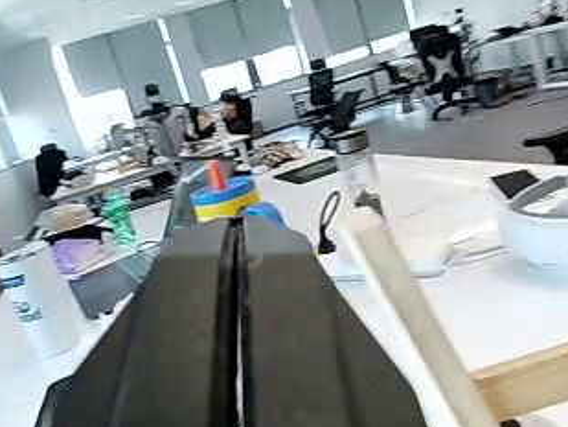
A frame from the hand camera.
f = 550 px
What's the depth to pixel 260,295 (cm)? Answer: About 7.2 cm
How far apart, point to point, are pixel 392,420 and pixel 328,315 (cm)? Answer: About 1.4 cm
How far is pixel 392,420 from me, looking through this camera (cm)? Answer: About 6.0 cm
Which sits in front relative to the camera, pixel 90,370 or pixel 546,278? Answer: Pixel 90,370
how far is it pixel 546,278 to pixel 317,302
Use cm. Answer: About 60.2 cm
